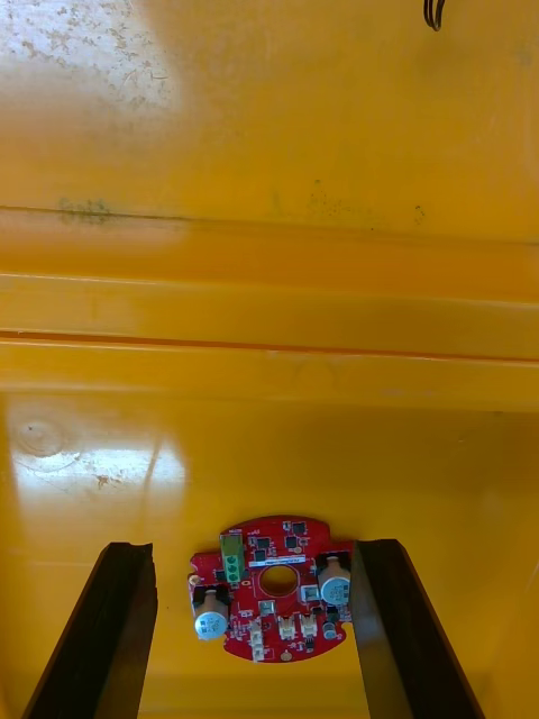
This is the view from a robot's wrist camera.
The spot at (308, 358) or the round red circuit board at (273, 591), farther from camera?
round red circuit board at (273, 591)
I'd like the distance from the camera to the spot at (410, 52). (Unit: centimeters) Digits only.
13.9
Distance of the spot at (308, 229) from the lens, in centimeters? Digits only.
16.0
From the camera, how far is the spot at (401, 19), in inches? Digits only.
5.3
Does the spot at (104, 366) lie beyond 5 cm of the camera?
yes
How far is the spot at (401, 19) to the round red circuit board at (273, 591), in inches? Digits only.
9.7
